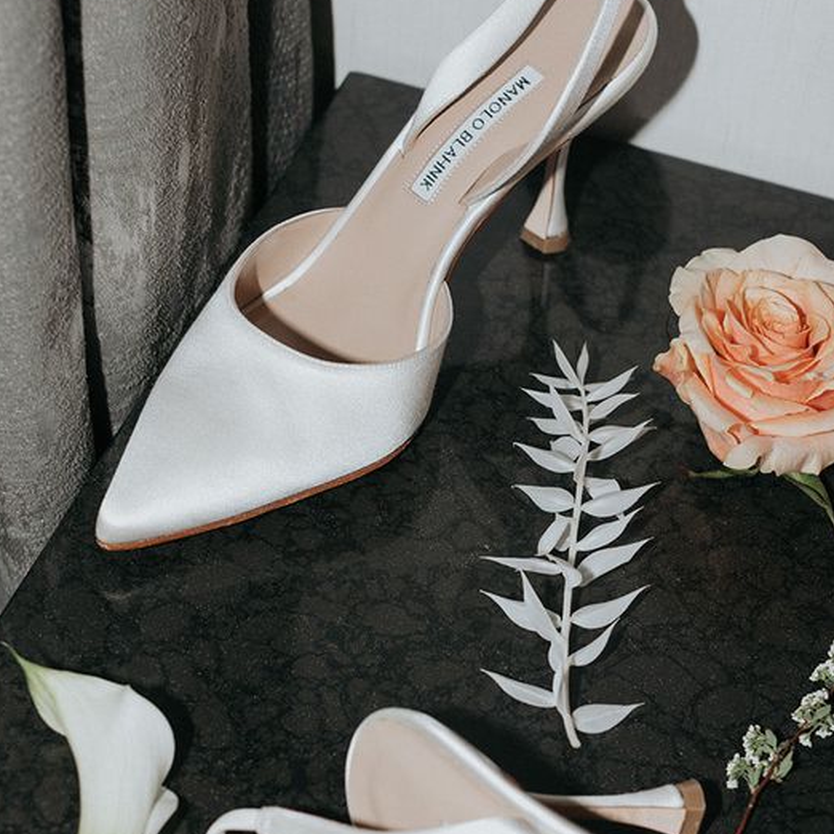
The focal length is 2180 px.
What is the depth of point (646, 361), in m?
0.713
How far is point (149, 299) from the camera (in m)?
0.697
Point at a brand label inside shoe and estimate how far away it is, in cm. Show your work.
Pixel: (475, 130)
Edges: (414, 192), (534, 67)
Span in the image = √((534 − 414)² + (192 − 67)²) = 173 px
Actual span ≈ 5.7 cm
Distance from the camera = focal length × actual span ÷ span in the image = 2180 × 5.7 ÷ 173 = 71.8 cm
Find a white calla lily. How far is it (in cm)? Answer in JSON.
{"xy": [107, 809], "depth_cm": 56.1}
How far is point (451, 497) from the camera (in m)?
0.661
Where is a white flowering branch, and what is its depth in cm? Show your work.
Pixel: (577, 536)
Edges: (569, 743), (587, 349)
Span in the image = √((587 − 569)² + (743 − 349)²) = 394 px
Actual span ≈ 11.8 cm
Distance from the camera = focal length × actual span ÷ span in the image = 2180 × 11.8 ÷ 394 = 65.3 cm
